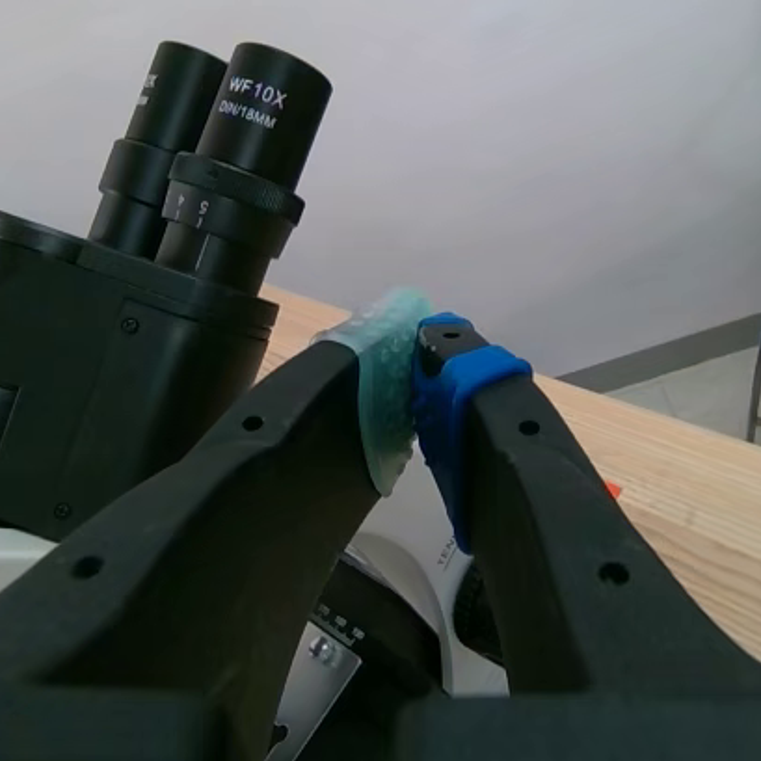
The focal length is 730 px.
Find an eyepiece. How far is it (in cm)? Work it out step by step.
Position in the image: (233, 207)
Edge pixels: (205, 279), (285, 53)
Apparent span = sqrt((285 - 205)^2 + (279 - 53)^2) = 240 px
Real span ≈ 6.2 cm
Depth = focal length * real span / apparent span = 730 * 6.2 / 240 = 18.9 cm
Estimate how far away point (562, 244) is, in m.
1.233
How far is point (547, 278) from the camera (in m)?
1.283
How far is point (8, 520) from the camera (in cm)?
17.1
